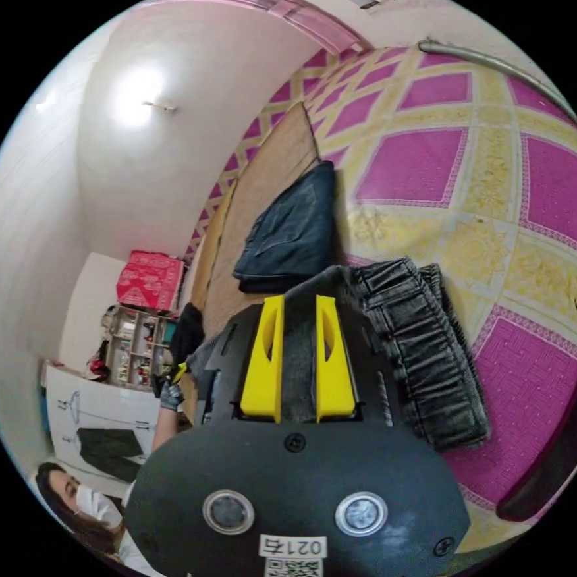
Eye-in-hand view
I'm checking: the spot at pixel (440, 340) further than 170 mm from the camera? No.
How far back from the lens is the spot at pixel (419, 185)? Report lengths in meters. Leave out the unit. 0.184
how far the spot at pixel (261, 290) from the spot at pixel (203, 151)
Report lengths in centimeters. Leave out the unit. 168.3
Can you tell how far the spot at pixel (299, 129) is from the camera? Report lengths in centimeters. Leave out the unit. 66.4
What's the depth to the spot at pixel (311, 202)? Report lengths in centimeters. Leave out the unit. 31.2
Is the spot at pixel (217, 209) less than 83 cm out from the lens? No.
